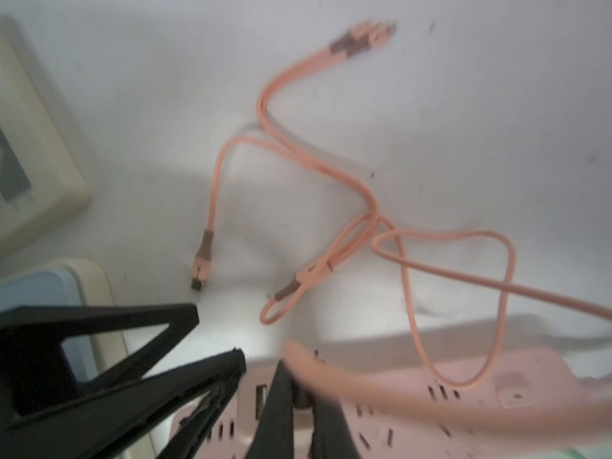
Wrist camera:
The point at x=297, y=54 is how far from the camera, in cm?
Approximately 16.8 cm.
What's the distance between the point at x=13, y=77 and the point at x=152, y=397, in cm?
Looks like 19.5 cm.
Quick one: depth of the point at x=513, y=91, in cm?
The point at x=513, y=91 sits about 17.2 cm away.
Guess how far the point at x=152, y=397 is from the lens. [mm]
It's about 78 mm away.
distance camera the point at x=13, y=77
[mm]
Maybe 148 mm.
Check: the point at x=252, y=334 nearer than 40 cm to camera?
Yes
